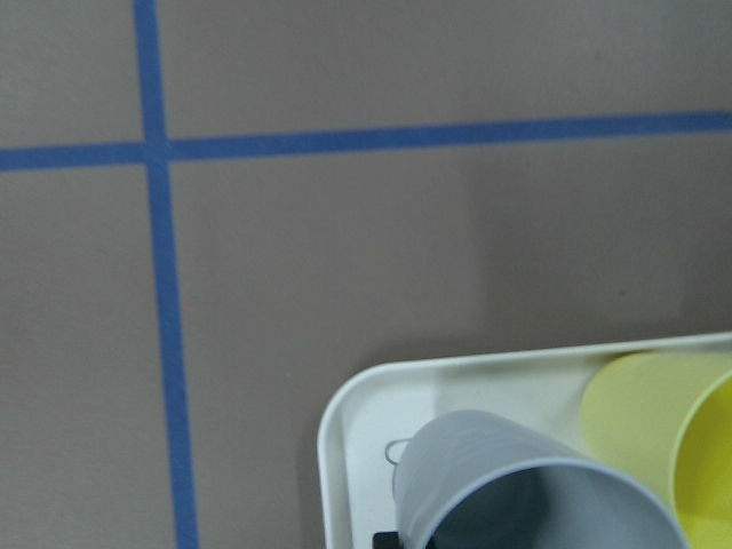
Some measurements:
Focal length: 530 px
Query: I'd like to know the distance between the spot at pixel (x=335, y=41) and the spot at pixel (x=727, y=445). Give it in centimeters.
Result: 24.4
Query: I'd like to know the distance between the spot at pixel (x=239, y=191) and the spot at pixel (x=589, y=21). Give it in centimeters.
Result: 18.1
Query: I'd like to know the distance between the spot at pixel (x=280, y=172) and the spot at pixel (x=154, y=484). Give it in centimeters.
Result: 14.8
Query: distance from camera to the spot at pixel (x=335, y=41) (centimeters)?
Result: 24.1
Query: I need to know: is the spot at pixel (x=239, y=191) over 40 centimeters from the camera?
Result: no
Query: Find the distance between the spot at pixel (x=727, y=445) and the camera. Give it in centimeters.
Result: 22.3
